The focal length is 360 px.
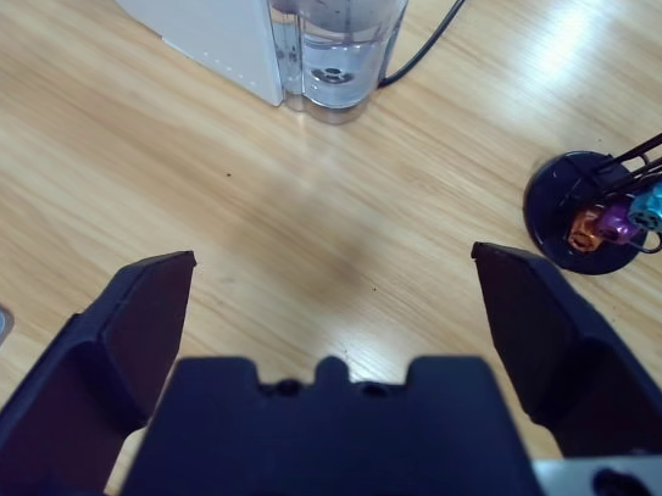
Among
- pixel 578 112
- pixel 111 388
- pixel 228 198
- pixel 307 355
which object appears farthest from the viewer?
pixel 578 112

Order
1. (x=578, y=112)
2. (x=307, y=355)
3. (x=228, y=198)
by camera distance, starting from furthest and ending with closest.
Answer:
1. (x=578, y=112)
2. (x=228, y=198)
3. (x=307, y=355)

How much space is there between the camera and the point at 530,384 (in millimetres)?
86

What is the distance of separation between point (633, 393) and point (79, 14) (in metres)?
0.471

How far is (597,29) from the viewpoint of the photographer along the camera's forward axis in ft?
1.180

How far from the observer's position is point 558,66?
13.83 inches

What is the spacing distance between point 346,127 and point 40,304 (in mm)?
299

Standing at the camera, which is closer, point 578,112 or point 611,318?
point 611,318

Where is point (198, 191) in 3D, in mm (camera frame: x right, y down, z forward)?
(-115, -48, 317)

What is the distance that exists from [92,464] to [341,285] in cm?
24.3

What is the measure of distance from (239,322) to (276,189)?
0.118 m

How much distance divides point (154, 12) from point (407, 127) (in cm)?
23.1

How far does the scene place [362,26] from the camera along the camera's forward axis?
0.732 ft

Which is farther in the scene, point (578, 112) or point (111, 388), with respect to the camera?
point (578, 112)

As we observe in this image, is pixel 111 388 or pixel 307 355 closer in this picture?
pixel 111 388

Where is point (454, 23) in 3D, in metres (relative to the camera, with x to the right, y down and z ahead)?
(0.116, -0.212, 0.355)

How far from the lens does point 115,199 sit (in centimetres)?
31.2

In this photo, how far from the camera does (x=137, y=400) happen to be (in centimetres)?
8.1

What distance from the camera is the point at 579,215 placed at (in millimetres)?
289

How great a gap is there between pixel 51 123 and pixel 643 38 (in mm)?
564

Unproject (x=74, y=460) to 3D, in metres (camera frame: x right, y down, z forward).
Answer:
(-0.049, 0.040, 0.065)

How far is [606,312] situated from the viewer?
1.015 feet

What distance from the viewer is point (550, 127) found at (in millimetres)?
340
